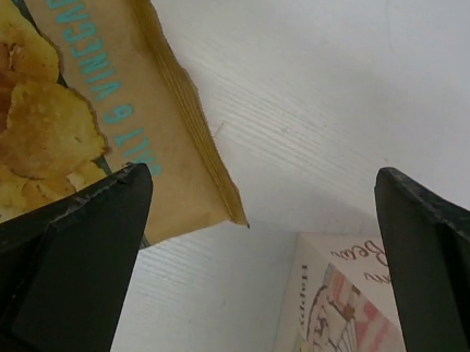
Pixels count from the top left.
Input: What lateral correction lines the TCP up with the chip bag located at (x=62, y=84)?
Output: left 8.5 centimeters
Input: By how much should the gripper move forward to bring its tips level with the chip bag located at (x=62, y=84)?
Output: around 4.5 centimeters
